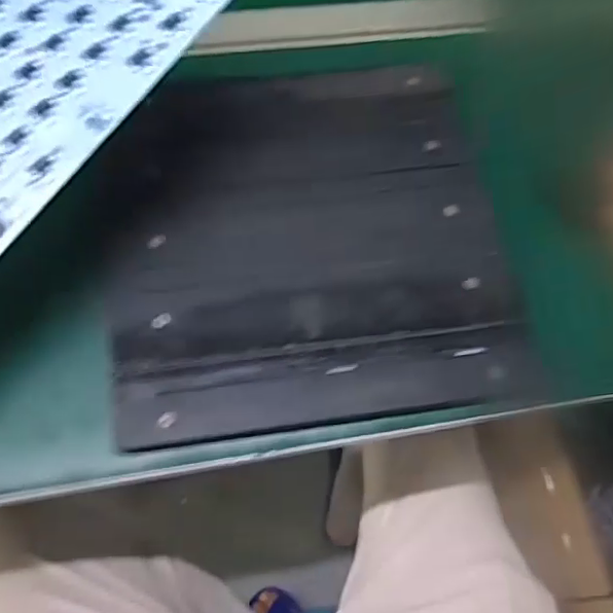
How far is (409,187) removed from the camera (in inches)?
15.12

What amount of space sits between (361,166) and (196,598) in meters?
0.460

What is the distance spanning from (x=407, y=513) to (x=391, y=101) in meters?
0.357

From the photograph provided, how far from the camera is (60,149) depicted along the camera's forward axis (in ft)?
0.918

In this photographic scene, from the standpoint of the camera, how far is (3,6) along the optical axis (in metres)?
0.289

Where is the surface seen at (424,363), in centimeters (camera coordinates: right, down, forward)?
(6.9, 3.4, 33.8)

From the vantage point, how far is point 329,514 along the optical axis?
0.971 metres

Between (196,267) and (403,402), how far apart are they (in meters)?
0.149

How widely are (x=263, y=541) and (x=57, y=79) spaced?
2.813 feet

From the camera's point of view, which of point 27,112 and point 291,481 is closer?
point 27,112

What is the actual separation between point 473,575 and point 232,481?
1.864 feet

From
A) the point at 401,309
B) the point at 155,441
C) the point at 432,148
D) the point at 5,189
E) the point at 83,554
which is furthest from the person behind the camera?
the point at 83,554

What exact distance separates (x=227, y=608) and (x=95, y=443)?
0.372 metres

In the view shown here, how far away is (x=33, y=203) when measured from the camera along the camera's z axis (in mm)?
277

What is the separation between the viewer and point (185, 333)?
0.335 m

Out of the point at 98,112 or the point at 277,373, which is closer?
the point at 98,112

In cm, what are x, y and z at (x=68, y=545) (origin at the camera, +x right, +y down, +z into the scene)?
(-23.0, 23.1, 56.3)

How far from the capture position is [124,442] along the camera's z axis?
31.1 cm

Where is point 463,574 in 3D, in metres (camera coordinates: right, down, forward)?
(0.135, 0.230, 0.495)

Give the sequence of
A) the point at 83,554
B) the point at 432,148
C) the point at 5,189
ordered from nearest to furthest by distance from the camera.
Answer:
the point at 5,189, the point at 432,148, the point at 83,554

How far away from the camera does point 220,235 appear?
36.6 centimetres

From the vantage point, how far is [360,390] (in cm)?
33.0

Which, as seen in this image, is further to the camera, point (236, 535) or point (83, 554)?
point (236, 535)
